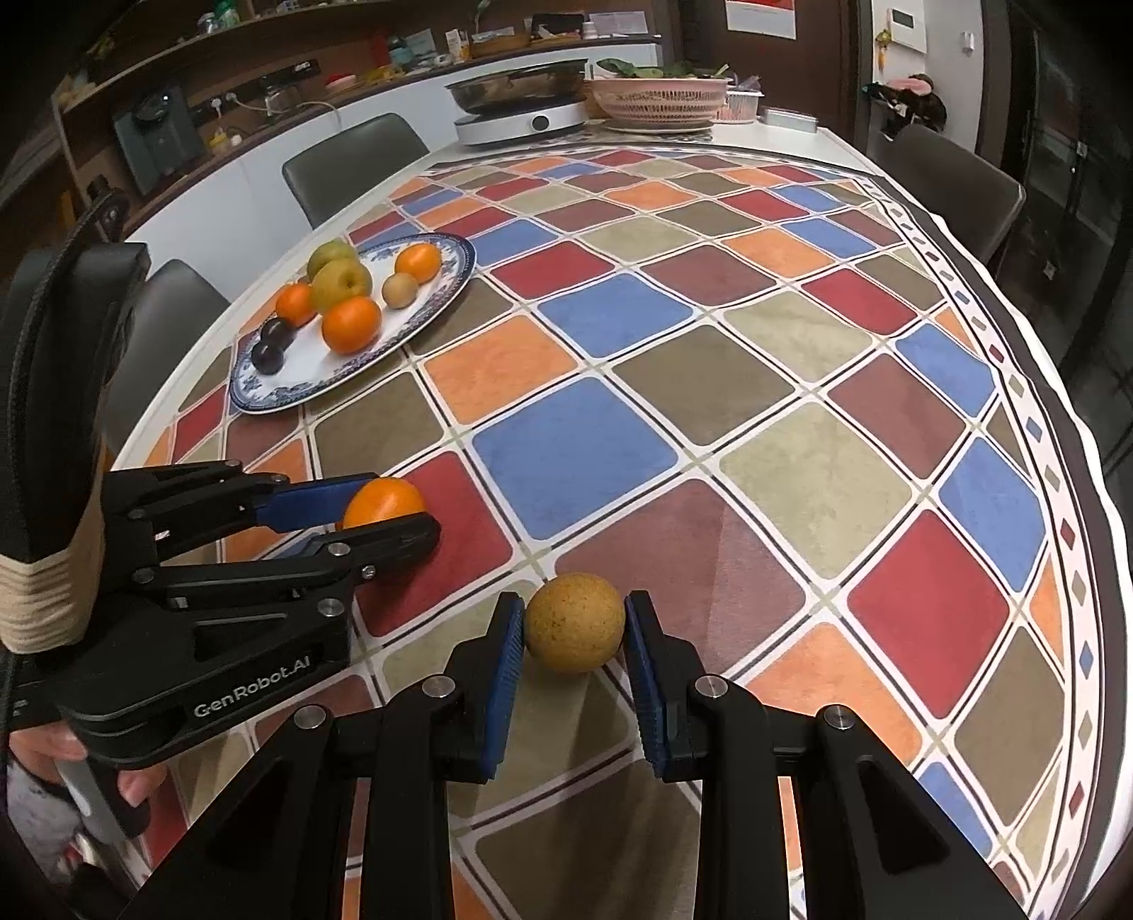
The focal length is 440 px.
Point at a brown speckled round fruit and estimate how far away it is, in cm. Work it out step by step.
Pixel: (576, 618)
Endpoints: (525, 623), (624, 623)
Apparent size = 624 − 525 = 99 px
Physical size ≈ 2.4 cm
Distance from the camera = focal length × physical size / apparent size = 440 × 2.4 / 99 = 10.7 cm
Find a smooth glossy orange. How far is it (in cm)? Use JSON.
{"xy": [387, 496], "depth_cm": 15.4}
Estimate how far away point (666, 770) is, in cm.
6.3
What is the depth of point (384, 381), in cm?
23.0
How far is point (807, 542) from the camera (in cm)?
14.5
